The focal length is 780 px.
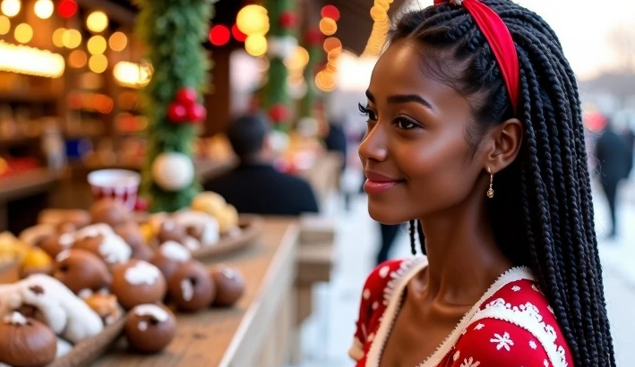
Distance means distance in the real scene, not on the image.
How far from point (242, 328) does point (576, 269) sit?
944 millimetres

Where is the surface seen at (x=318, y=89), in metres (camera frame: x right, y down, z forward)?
(0.02, -2.11, 17.72)

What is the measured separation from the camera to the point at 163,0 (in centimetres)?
327

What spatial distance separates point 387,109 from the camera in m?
1.17

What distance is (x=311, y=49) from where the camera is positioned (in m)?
12.8

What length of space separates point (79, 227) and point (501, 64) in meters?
1.62

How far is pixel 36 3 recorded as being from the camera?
8.89 meters

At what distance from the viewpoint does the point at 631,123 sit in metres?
15.7

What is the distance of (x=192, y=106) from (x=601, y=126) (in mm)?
12660

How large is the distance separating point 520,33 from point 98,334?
3.26 feet

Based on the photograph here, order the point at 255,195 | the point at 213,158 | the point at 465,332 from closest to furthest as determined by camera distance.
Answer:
the point at 465,332 < the point at 255,195 < the point at 213,158

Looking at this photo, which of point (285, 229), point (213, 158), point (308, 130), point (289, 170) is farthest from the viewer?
point (308, 130)

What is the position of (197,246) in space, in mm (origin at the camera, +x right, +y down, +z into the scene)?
(-390, 205, 2528)

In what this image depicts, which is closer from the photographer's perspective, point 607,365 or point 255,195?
point 607,365

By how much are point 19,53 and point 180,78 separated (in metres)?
5.76

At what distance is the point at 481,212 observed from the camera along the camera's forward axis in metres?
1.21

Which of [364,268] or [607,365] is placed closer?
[607,365]

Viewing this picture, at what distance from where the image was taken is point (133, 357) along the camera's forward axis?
1.63m

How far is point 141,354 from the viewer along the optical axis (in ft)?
5.43

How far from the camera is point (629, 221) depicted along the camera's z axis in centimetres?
1156

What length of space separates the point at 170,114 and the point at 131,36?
33.0 ft

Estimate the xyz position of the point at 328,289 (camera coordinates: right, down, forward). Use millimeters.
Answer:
(82, 816, 5983)

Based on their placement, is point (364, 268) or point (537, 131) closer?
point (537, 131)
